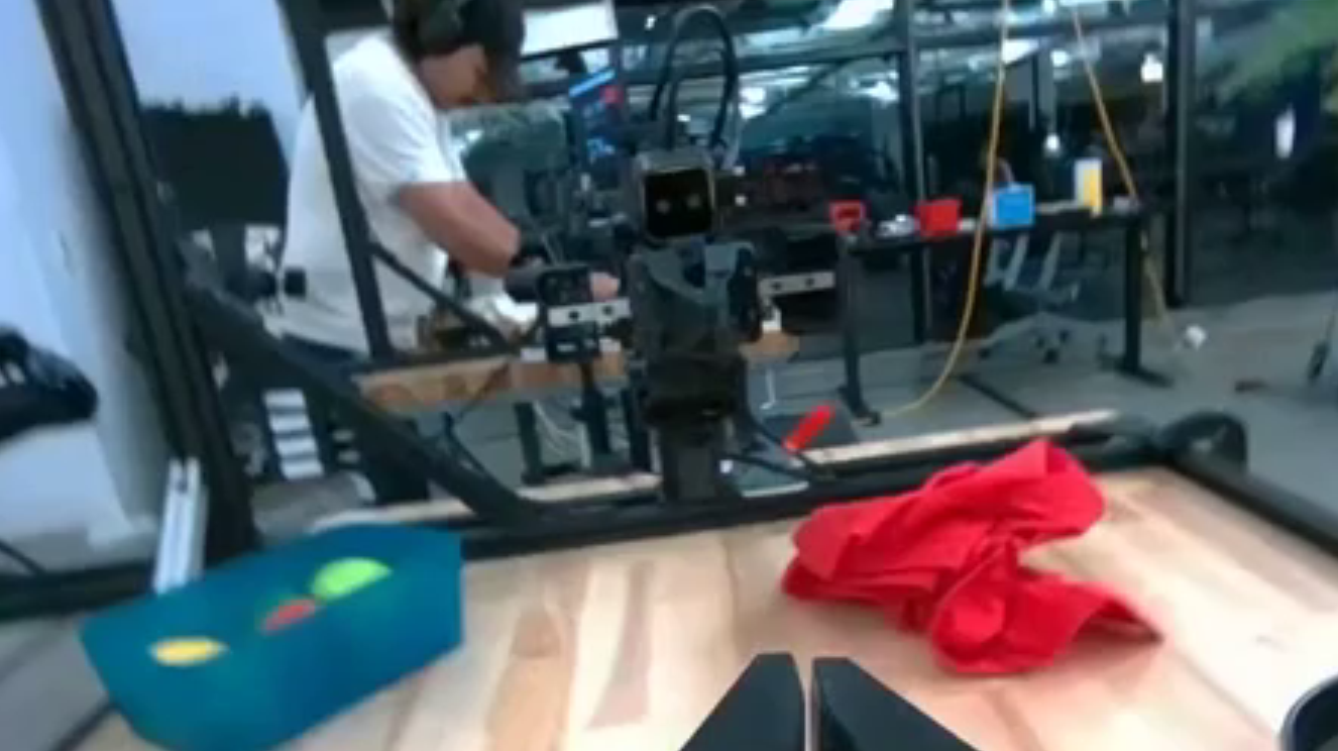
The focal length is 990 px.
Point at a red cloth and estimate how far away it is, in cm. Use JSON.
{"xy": [909, 552], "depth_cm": 53.6}
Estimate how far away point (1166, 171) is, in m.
4.356
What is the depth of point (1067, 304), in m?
4.616
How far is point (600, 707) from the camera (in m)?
0.517
